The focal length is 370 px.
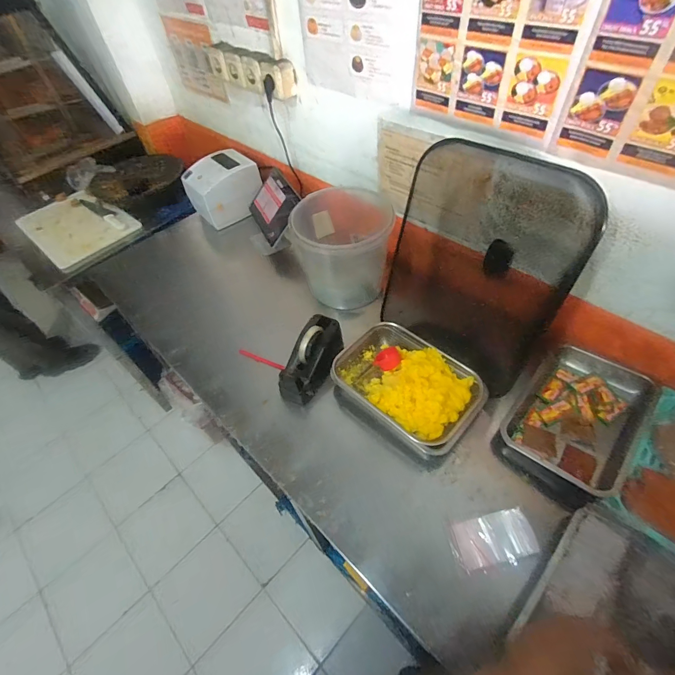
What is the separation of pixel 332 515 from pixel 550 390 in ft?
1.73

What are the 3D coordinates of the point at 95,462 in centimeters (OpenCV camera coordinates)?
(-106.3, 54.8, 161.0)

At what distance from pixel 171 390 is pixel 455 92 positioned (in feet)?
4.00

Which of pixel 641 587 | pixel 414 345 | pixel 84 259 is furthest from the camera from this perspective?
pixel 84 259

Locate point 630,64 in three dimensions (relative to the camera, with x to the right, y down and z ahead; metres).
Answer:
(0.400, -0.372, 0.499)

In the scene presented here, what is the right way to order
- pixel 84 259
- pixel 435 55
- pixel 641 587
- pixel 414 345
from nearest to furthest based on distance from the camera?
pixel 641 587 → pixel 435 55 → pixel 414 345 → pixel 84 259

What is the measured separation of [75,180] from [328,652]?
6.134ft

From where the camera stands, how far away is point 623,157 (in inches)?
22.32

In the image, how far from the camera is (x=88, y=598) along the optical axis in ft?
4.19

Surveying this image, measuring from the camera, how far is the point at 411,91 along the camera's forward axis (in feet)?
2.44

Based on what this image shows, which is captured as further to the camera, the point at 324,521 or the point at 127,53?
the point at 127,53

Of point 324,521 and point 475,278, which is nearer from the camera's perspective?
point 324,521

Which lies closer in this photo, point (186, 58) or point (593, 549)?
point (593, 549)

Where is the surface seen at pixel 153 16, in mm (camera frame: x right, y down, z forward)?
(-630, -1098, 1252)

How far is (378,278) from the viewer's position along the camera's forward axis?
97.4 centimetres

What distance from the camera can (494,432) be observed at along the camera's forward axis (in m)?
0.78

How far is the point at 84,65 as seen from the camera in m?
1.48

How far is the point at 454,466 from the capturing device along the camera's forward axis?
0.71m

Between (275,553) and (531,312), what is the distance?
1193 millimetres

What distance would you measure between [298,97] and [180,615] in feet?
5.42

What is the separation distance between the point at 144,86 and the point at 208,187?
0.61 metres

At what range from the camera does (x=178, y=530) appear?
1.40 m

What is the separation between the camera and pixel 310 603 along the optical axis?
1269 millimetres
